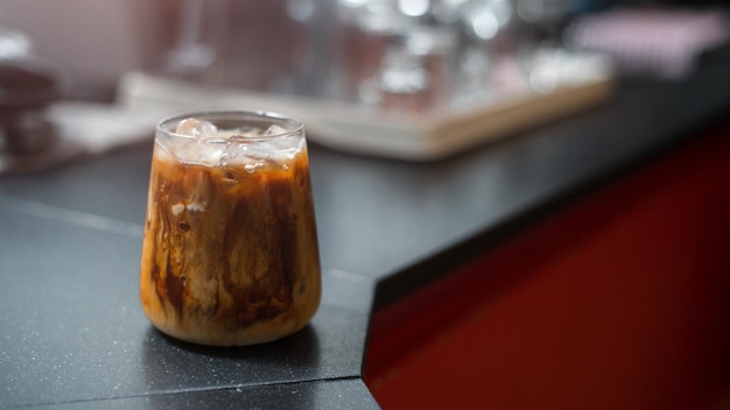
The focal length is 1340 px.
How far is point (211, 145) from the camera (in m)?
0.57
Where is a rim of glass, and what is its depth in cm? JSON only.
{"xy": [232, 114], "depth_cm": 62.7}
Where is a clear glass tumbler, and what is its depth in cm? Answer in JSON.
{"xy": [229, 228], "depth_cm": 56.6}
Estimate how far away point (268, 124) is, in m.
0.62
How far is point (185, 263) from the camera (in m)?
0.57
